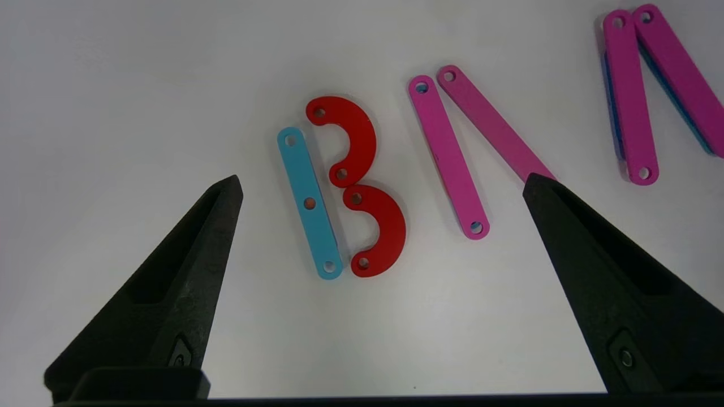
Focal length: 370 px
> Range to point (241, 271)?
Options: 293 mm | 470 mm
293 mm
> Compute the depth of point (265, 333) in camera coordinates.
Options: 94 mm | 137 mm | 292 mm | 200 mm
292 mm
> Tell me if point (696, 316) is nearer to the camera than 50 mm.
Options: No | Yes
No
